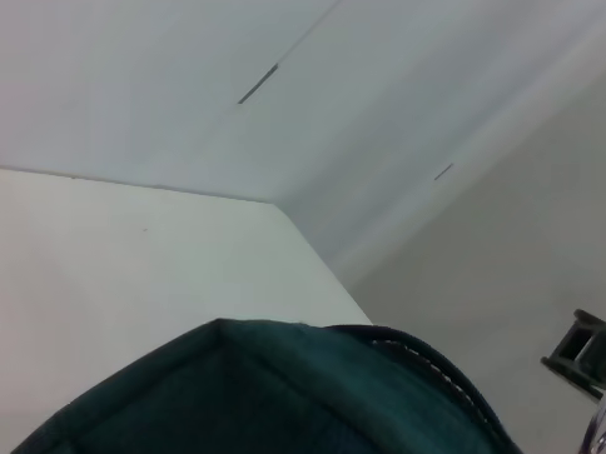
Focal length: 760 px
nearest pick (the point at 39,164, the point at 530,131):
the point at 39,164
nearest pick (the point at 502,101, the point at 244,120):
the point at 244,120
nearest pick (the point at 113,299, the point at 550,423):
the point at 113,299
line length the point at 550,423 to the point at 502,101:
76.7 cm
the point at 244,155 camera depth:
70.3 cm
